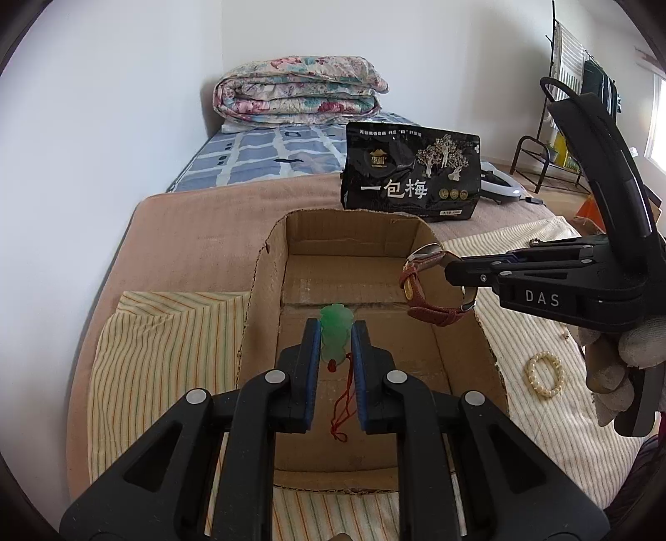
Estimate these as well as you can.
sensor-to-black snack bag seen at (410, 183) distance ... 37.3 centimetres.
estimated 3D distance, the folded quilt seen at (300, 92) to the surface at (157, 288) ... 95.8 centimetres.
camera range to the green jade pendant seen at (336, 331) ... 12.0 centimetres.
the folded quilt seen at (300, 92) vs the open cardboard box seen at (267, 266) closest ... The open cardboard box.
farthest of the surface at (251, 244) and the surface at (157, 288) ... The surface at (251, 244).
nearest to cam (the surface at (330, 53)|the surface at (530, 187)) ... The surface at (330, 53).
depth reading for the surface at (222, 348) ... 21.5 centimetres.
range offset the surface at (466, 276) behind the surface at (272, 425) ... 9.9 centimetres.
